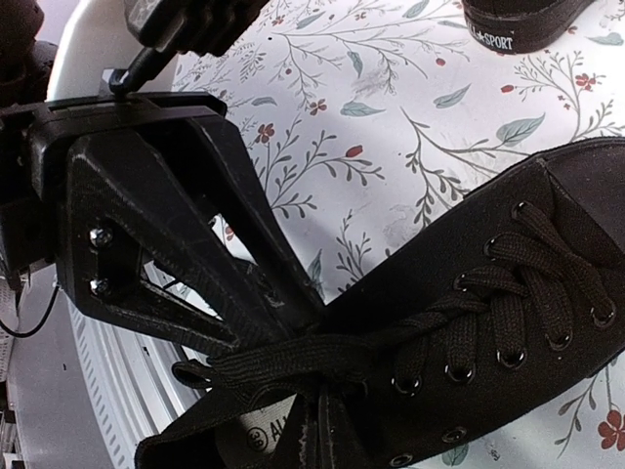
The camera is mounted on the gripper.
from the camera's view, the shoe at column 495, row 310 is, relative to the floral cloth at column 374, row 112, on the right.
Vertical direction of the floral cloth at column 374, row 112 from the shoe in the frame: up
versus the shoe, the floral cloth at column 374, row 112 in camera depth: farther
